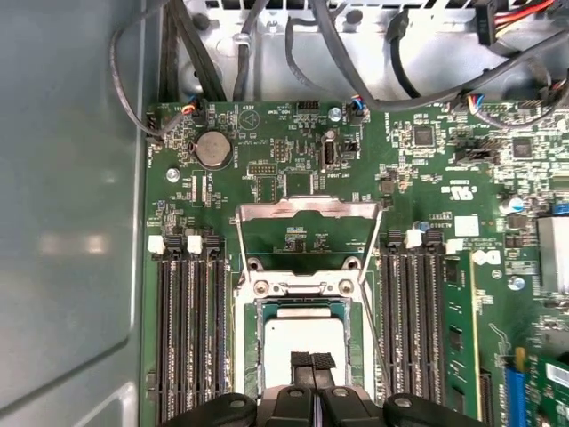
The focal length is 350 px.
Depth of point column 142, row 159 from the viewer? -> 20.2 centimetres
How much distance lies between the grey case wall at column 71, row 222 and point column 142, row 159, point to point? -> 7.4 centimetres
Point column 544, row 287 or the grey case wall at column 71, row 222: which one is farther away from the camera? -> Point column 544, row 287
